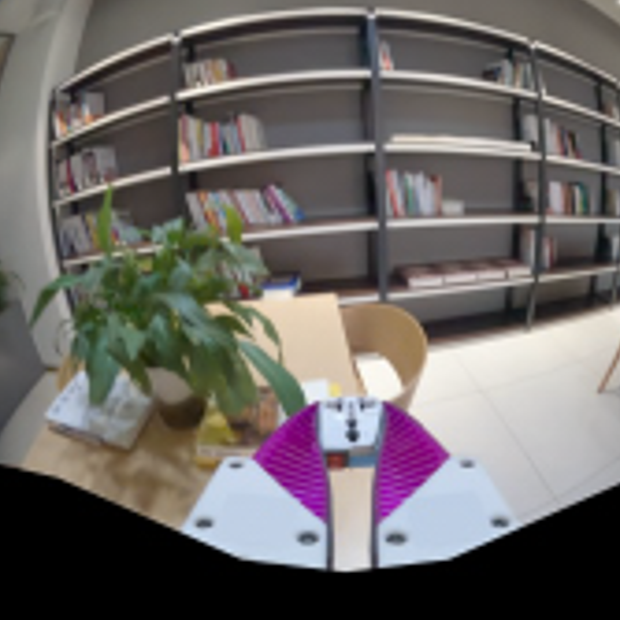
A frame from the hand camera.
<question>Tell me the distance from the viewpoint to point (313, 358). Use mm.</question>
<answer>That's 688 mm.</answer>
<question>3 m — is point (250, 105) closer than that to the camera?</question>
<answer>yes</answer>
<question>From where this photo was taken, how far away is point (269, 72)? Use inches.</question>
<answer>Looks like 60.5 in.</answer>
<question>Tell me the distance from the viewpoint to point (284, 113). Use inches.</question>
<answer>Looks like 65.0 in.</answer>
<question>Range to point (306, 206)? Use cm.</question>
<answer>190.2 cm or so.</answer>
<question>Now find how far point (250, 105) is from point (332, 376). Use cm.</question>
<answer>approx 171.1 cm</answer>
